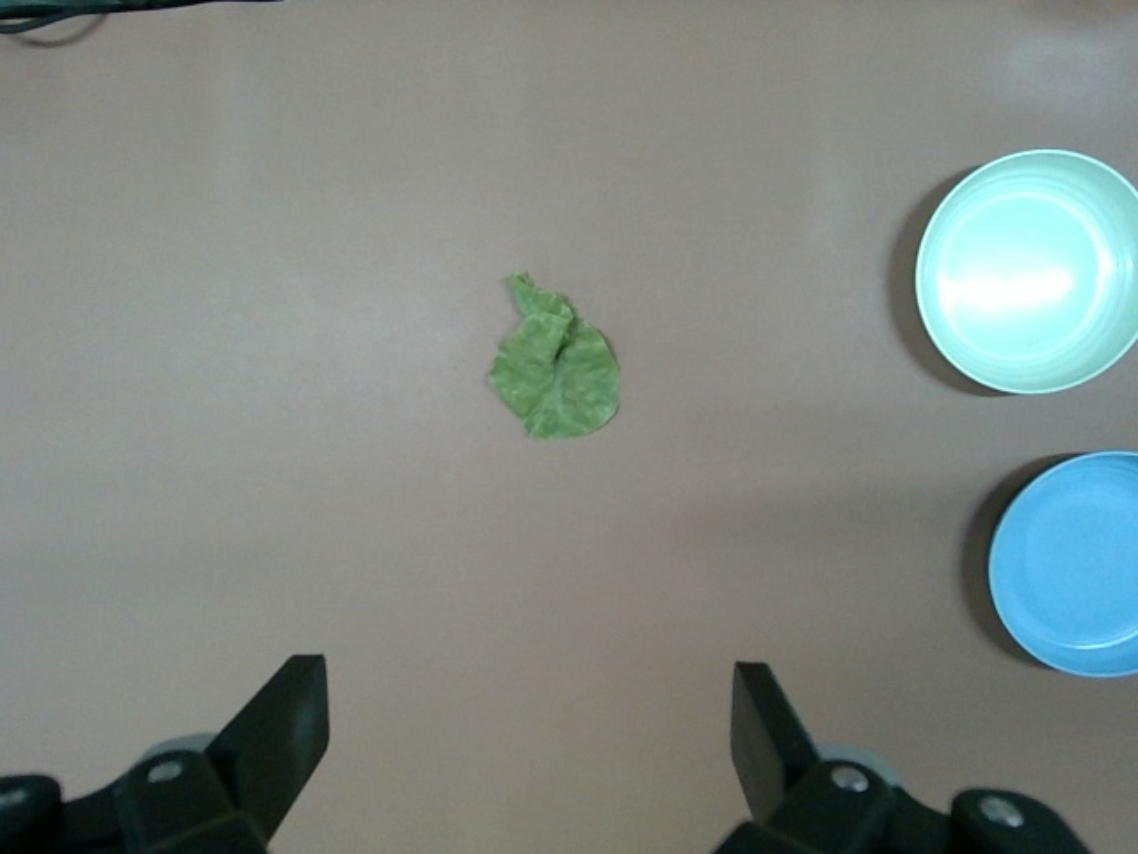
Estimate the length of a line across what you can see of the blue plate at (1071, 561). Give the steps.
Actual span: about 18.4 cm
Opposite edges: (1062, 461), (1062, 671)
Span in the image = 671 - 461 = 210 px
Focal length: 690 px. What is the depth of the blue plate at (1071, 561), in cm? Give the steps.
Distance from the camera = focal length * actual span / span in the image = 690 * 18.4 / 210 = 60.5 cm
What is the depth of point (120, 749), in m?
0.660
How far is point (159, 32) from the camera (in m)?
0.597
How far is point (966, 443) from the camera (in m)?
0.601
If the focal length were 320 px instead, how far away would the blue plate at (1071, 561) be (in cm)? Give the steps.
Distance from the camera = focal length * actual span / span in the image = 320 * 18.4 / 210 = 28.0 cm
